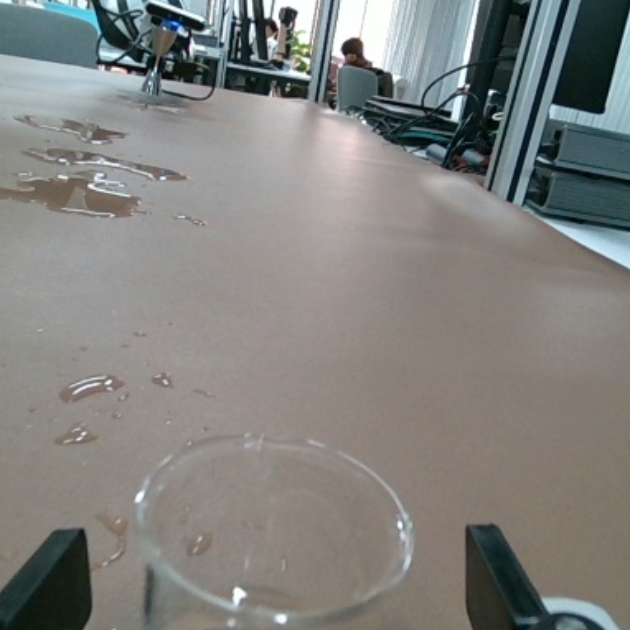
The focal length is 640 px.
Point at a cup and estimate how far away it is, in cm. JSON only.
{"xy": [276, 541], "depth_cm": 19.8}
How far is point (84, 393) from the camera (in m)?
0.253
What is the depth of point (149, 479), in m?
0.211
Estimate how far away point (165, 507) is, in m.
0.203
